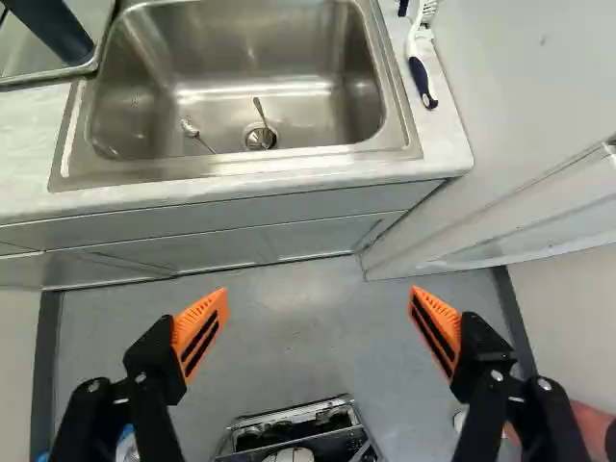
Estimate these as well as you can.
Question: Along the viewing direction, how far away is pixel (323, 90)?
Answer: That's 68.0 centimetres.

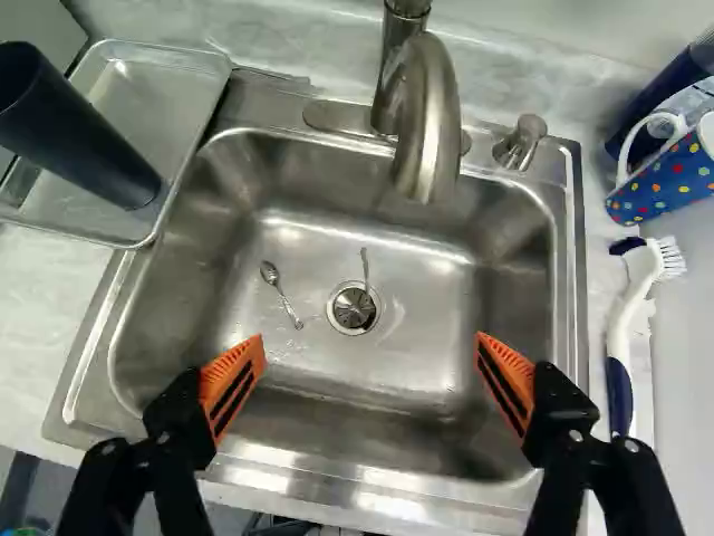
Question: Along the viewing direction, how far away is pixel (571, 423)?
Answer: That's 10.8 centimetres.

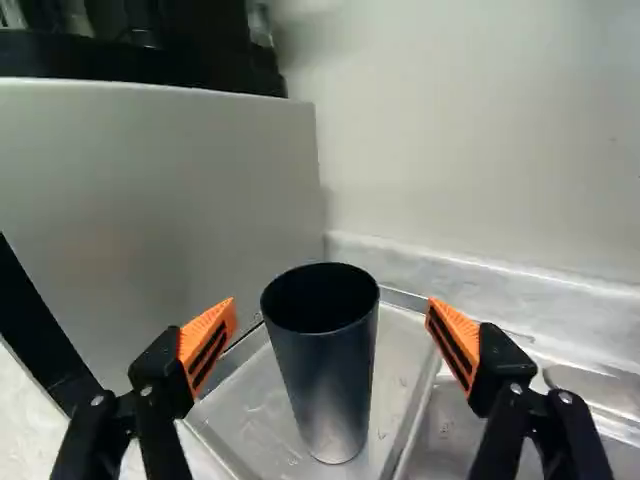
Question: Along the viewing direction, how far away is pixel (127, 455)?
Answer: That's 23.1 centimetres.

